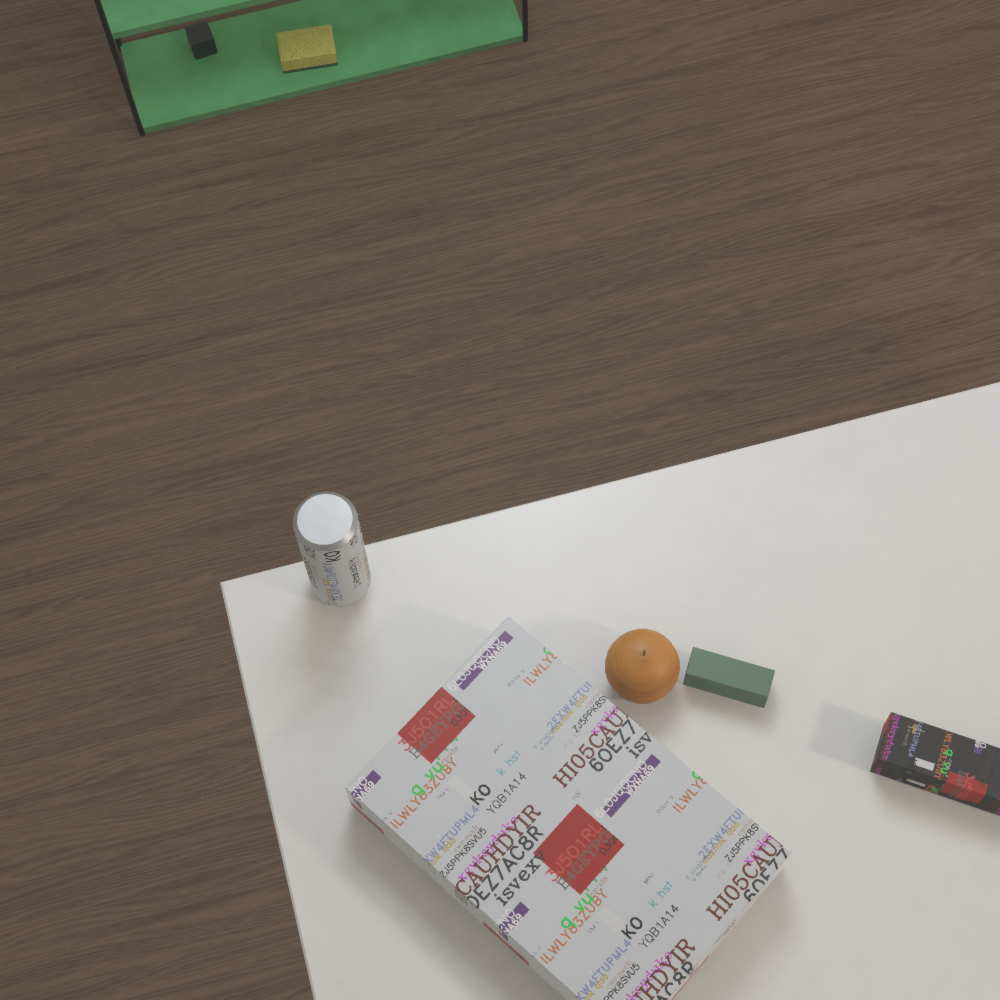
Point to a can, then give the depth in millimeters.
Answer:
[332,548], 1507 millimeters

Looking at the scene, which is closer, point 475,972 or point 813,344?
point 475,972

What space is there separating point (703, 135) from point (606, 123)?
0.150m

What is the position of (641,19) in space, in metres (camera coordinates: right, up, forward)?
(0.224, 0.759, 2.945)

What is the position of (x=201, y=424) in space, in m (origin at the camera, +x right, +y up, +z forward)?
(-0.428, 0.108, 2.671)

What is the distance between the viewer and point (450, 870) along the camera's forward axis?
147.5cm

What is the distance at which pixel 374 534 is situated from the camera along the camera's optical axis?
259.6 centimetres

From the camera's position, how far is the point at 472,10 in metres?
2.943

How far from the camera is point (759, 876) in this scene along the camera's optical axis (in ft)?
4.816

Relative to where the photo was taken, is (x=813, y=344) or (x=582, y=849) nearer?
(x=582, y=849)

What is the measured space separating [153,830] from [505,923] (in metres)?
1.081

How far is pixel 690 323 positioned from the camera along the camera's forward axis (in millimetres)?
2721

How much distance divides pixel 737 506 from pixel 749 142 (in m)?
1.322

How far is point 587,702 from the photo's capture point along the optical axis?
5.017ft

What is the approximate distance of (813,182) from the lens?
2.815 metres

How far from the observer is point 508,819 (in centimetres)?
149.1

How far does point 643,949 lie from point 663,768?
146 mm

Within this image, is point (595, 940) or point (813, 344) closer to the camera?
point (595, 940)
